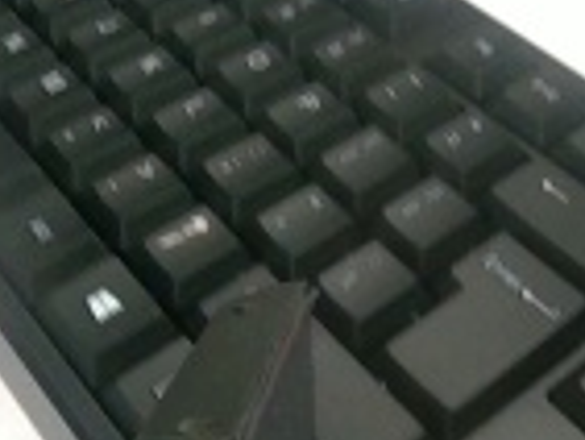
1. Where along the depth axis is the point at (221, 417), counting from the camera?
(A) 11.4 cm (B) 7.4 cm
B
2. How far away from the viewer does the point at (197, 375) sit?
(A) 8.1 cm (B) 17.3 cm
A
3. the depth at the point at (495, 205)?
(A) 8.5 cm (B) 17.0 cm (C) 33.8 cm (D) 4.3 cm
B
